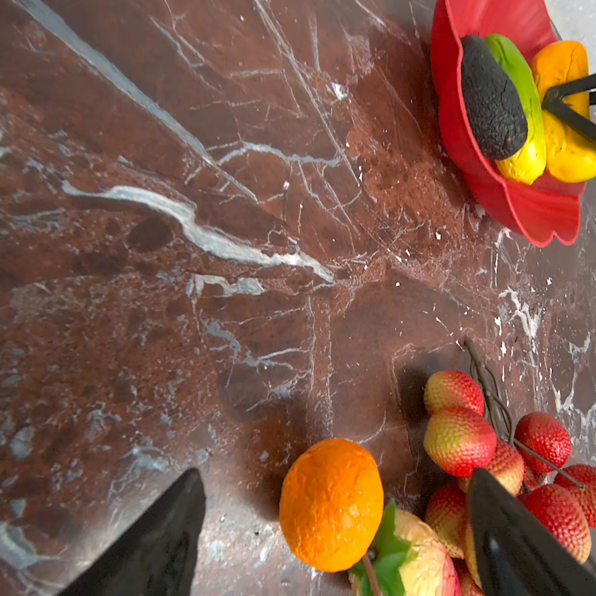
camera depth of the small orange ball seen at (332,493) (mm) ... 133
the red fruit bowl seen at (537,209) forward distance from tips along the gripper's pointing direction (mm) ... 273
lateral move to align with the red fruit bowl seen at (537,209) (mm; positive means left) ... -207
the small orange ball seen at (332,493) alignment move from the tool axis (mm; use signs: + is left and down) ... 0, 37
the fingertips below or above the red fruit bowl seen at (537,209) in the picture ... below
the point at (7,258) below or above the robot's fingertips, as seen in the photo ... above
